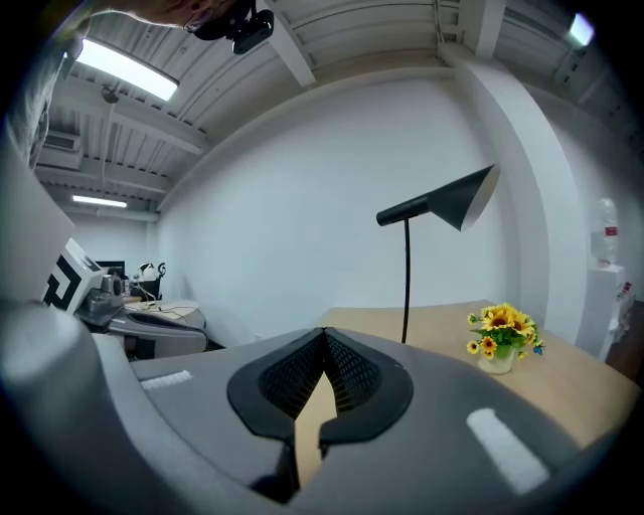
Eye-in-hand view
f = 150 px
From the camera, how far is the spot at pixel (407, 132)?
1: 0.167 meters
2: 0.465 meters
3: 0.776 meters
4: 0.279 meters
3
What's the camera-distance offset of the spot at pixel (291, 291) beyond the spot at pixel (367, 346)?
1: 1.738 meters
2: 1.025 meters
2
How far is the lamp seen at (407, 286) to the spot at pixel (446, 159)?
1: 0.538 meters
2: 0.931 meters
2
